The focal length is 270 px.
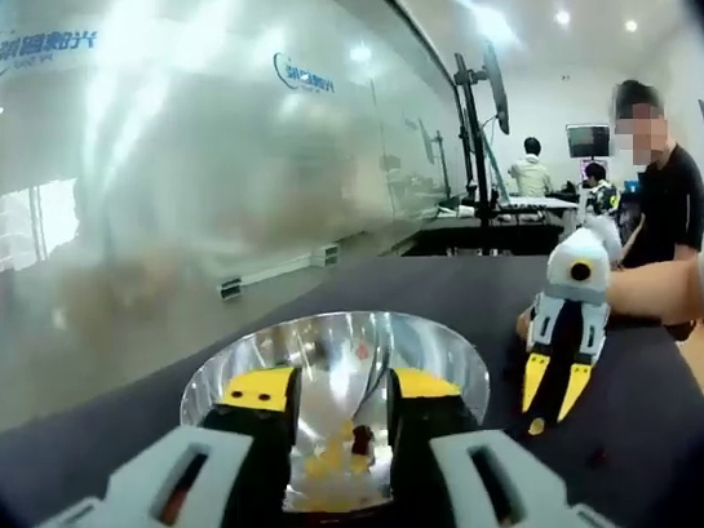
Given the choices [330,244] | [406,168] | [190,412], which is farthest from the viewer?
[406,168]

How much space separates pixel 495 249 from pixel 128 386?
4.174 feet

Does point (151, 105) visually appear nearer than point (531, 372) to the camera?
No

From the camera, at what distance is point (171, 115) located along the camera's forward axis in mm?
332

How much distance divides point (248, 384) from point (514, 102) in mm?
4177

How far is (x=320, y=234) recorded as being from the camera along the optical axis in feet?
2.363

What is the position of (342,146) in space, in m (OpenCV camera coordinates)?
(-0.025, -0.360, 0.785)

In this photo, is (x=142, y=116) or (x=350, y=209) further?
(x=350, y=209)

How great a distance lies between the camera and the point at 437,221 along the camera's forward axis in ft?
4.872

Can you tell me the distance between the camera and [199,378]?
0.167m

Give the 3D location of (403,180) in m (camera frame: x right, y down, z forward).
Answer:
(0.247, -0.394, 1.233)

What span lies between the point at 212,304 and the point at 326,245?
369 mm

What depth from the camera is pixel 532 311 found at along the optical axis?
10.24 inches

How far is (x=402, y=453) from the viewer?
0.201 ft

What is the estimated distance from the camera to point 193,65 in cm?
33.9

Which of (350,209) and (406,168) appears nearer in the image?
(350,209)

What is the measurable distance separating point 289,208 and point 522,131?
3733 mm

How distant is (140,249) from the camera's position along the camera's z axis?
0.323 meters

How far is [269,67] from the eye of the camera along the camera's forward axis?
0.498 metres

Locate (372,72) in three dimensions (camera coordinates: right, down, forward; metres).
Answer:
(0.100, -0.803, 0.948)

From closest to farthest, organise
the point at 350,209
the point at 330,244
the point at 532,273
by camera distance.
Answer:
the point at 532,273 → the point at 330,244 → the point at 350,209

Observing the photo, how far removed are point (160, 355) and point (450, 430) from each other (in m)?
0.461

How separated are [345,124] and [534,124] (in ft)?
11.392
